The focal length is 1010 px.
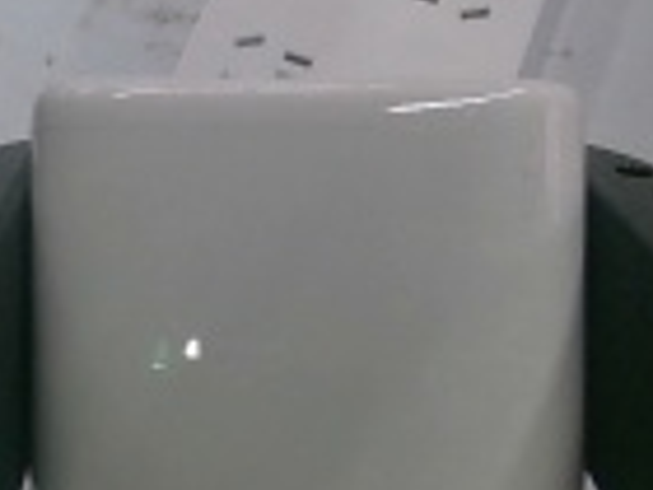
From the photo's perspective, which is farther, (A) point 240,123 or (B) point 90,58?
(B) point 90,58

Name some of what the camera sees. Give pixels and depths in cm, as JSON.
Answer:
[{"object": "white plug adapter", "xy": [300, 371], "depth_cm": 9.3}]

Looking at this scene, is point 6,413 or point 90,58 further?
point 90,58

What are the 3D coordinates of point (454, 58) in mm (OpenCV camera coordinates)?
(33, -50, 273)

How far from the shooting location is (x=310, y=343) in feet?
0.31

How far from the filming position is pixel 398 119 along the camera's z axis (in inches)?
3.71

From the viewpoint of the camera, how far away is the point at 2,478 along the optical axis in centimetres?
8.6

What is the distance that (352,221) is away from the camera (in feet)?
0.31

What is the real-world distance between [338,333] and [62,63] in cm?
23.4

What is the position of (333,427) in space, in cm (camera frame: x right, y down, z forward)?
(0.0, 1.6, 9.3)

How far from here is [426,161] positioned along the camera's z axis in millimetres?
94

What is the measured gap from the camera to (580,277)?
100mm

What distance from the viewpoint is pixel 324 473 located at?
0.09 meters

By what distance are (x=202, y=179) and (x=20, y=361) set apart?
0.02 meters

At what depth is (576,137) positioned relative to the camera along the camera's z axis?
3.88 inches

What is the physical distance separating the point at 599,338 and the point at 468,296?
0.01m
